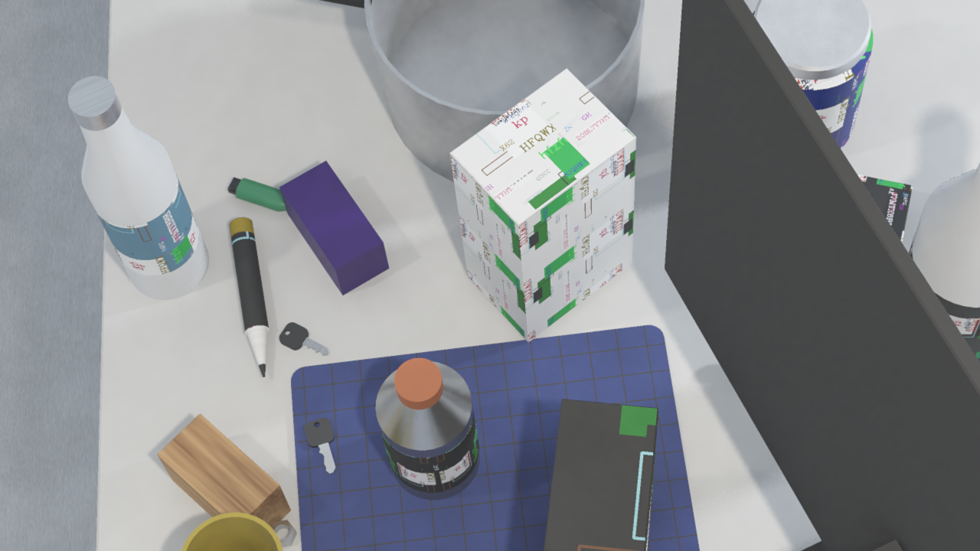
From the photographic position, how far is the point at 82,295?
220.2 centimetres

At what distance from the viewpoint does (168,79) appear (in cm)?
143.8

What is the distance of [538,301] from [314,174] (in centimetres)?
19.8

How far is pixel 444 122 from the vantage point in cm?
130.2

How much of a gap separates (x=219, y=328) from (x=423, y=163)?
19.7 centimetres

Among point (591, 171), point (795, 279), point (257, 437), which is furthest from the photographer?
point (257, 437)

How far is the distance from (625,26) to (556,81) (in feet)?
0.742

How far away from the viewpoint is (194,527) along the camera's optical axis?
1.272 metres

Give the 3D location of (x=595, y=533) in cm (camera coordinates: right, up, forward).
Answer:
(6.2, -15.1, 108.4)

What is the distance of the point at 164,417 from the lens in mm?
1311

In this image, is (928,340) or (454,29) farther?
(454,29)

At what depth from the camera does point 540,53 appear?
1425 millimetres

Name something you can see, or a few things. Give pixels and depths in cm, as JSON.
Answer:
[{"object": "nut", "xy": [285, 526], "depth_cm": 126.3}, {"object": "bottle", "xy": [429, 429], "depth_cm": 117.8}]

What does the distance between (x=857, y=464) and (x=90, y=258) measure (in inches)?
56.37

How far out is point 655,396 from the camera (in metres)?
1.295

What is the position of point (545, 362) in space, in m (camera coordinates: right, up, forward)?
(0.039, -0.061, 1.311)

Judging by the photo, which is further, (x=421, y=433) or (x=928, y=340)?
(x=421, y=433)

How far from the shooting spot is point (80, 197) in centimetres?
226.3
